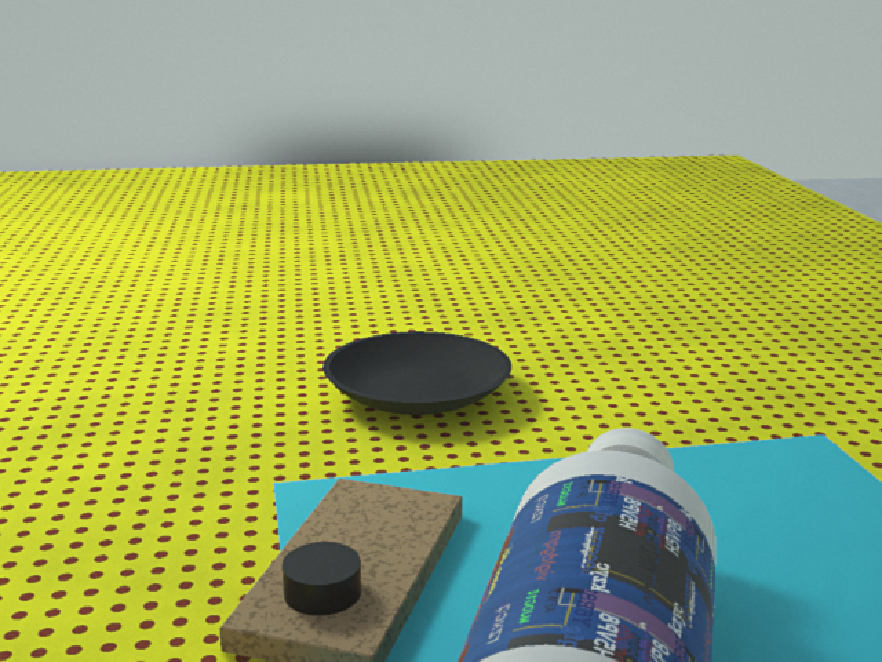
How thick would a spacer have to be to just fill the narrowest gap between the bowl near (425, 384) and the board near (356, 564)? Approximately 5.8 cm
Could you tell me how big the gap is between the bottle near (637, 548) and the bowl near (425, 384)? Approximately 9.6 cm
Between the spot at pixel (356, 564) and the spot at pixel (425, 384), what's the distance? Approximately 17.8 cm
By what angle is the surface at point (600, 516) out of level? Approximately 3°
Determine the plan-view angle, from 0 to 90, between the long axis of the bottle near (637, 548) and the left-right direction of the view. Approximately 75°
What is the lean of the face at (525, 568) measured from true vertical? Approximately 57°
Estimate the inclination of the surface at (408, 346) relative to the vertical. Approximately 46°
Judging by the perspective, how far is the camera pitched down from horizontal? Approximately 20°
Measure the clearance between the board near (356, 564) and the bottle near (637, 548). Approximately 3.4 cm
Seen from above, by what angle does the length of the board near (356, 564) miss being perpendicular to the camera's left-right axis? Approximately 16°
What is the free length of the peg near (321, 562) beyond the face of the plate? Approximately 1.1 cm
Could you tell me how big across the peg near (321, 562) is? Approximately 2.4 cm
